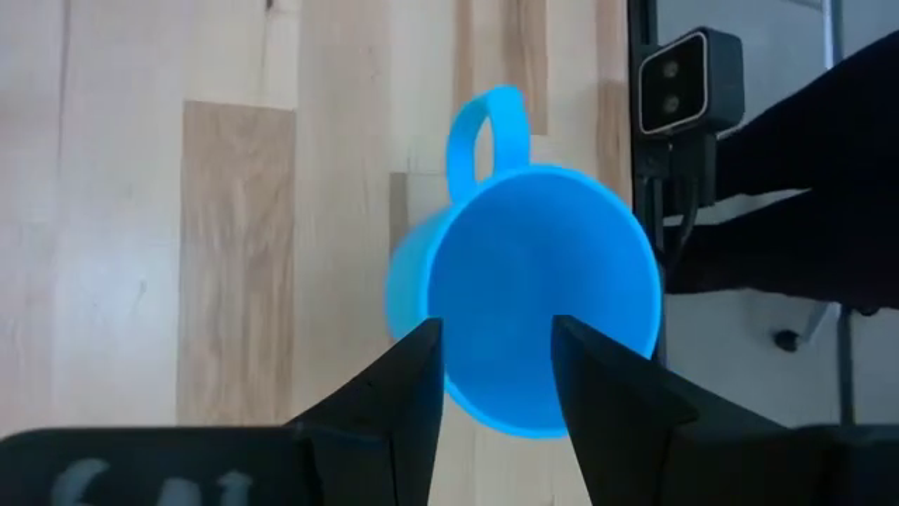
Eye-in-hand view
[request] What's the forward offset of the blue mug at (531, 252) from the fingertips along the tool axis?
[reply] 88mm
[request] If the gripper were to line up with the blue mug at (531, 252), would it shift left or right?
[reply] Right
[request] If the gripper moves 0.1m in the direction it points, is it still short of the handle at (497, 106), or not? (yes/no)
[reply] No
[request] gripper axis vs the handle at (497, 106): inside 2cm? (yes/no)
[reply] No
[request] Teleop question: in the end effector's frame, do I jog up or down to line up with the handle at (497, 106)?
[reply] Up
